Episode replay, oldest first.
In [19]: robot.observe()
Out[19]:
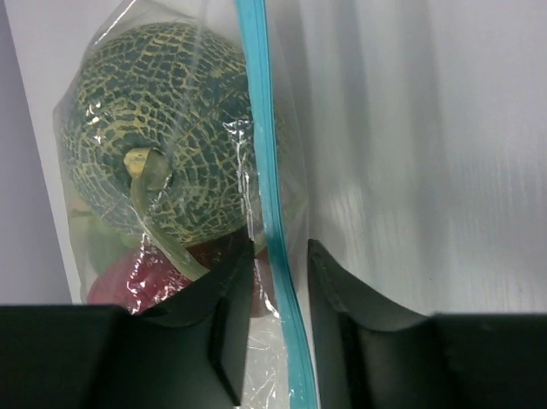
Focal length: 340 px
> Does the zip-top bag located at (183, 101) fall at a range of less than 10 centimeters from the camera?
Nope
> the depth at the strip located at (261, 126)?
The depth of the strip located at (261, 126) is 13.1 centimeters.
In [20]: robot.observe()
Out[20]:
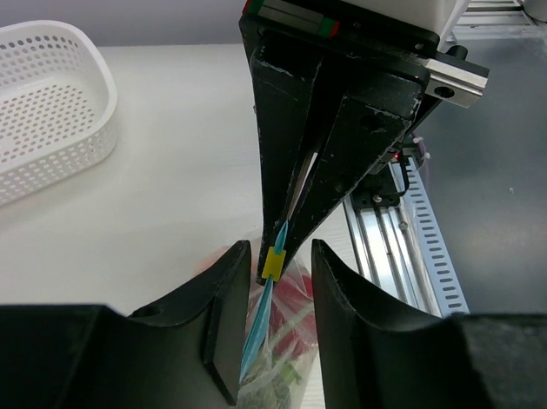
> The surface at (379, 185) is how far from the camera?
The range from the camera to the surface at (379, 185) is 49.1 centimeters.
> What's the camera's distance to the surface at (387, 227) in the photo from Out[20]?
The depth of the surface at (387, 227) in the photo from Out[20] is 47.9 centimeters.
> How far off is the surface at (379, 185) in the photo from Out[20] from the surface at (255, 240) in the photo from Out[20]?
A string stretched from the surface at (255, 240) in the photo from Out[20] to the surface at (379, 185) in the photo from Out[20] would measure 19.7 centimeters.
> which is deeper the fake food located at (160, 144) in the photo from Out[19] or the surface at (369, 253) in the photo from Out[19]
Between the fake food located at (160, 144) in the photo from Out[19] and the surface at (369, 253) in the photo from Out[19], the more distant from the lens is the surface at (369, 253) in the photo from Out[19].
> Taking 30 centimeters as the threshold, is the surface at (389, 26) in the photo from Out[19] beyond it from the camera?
Nope
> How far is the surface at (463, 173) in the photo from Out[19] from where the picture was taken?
The distance from the camera to the surface at (463, 173) in the photo from Out[19] is 16.0 centimeters.
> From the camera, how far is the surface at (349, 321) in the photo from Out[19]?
The z-distance from the camera to the surface at (349, 321) in the photo from Out[19] is 6.2 centimeters.
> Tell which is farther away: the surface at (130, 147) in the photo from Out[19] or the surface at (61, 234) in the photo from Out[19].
Of the pair the surface at (130, 147) in the photo from Out[19] and the surface at (61, 234) in the photo from Out[19], the one farther out is the surface at (61, 234) in the photo from Out[19].
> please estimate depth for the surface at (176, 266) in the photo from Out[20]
The camera sees the surface at (176, 266) in the photo from Out[20] at a depth of 43.2 centimeters.
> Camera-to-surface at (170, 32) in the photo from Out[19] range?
The depth of the surface at (170, 32) in the photo from Out[19] is 15.0 centimeters.
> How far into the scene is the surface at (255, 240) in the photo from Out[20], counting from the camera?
The range from the camera to the surface at (255, 240) in the photo from Out[20] is 45.5 centimeters.
